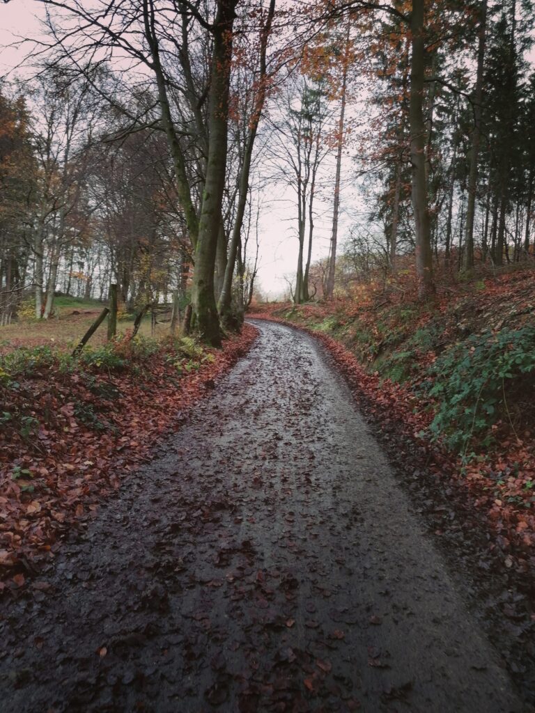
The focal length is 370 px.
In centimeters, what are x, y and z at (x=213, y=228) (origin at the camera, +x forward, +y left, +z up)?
(1145, 169, 403)

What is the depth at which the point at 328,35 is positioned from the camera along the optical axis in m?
9.98

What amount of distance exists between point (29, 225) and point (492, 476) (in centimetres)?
2706

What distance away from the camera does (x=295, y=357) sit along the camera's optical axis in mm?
12719

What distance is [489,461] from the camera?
467 cm

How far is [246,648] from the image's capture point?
2.40m

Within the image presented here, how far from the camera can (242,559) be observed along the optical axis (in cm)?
322

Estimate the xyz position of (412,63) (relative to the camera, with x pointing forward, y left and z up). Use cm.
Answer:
(1030, -410, 829)

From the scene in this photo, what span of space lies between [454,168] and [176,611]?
23.6m

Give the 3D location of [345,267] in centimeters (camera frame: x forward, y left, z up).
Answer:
(3369, -723, 826)

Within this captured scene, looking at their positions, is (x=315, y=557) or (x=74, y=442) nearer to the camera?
(x=315, y=557)

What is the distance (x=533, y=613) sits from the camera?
2.71 meters

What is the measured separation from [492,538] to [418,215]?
31.2 ft

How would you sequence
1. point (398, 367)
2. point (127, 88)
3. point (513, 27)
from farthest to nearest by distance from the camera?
point (513, 27) > point (127, 88) > point (398, 367)

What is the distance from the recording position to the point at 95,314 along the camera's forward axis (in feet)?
90.1

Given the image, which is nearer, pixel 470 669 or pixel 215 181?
pixel 470 669

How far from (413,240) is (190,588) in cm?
2176

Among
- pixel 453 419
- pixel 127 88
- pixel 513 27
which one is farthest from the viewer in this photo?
pixel 513 27

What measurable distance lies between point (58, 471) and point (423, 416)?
5.53 meters

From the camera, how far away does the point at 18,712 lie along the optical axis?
196 centimetres

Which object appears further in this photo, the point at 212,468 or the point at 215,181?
the point at 215,181

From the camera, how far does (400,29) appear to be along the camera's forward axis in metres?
12.5

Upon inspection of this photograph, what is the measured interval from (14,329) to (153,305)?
10113mm
